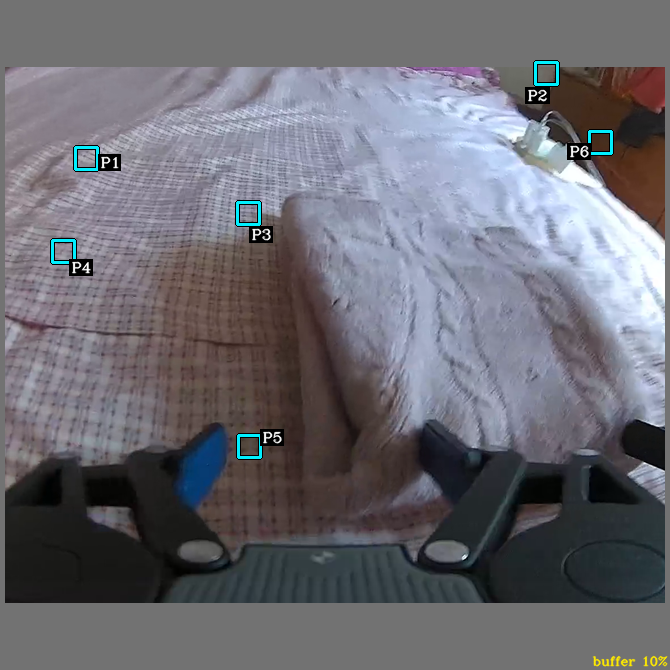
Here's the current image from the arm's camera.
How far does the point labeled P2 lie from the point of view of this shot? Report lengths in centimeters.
It's about 196.2 cm away.
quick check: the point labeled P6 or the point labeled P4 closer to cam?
That would be the point labeled P4.
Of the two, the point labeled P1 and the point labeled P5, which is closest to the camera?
The point labeled P5 is nearer.
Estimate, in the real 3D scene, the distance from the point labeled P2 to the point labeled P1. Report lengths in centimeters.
Best guess: 266.0 cm.
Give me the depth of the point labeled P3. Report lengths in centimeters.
The point labeled P3 sits about 31.7 cm away.
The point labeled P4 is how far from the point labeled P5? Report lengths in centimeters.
Roughly 18.4 cm.
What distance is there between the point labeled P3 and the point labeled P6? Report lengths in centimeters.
That's roughly 223.0 cm.
